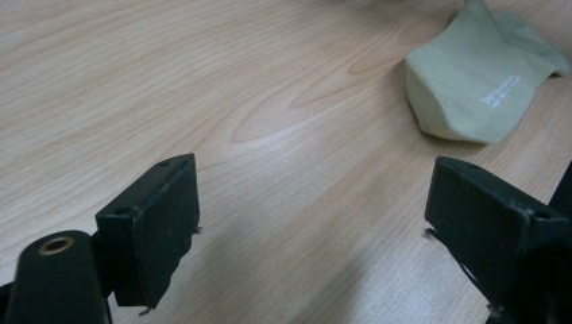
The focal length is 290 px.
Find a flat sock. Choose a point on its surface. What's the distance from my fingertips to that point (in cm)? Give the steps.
Where the fingertips would meet: at (311, 181), depth ≈ 11.4 cm
Flat sock: at (475, 84), depth ≈ 19.4 cm
Ahead = object depth - fingertip depth = 19.4 - 11.4 = 8.0 cm
Right of the fingertips ≈ 11.7 cm
Down from the fingertips ≈ -5.9 cm
Straight-line distance = sqrt(ahead^2 + right^2 + down^2) = sqrt(8.0^2 + 11.7^2 + (-5.9)^2) = 15.4 cm
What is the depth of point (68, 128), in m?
0.130
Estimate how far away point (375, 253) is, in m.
0.120
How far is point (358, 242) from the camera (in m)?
0.122
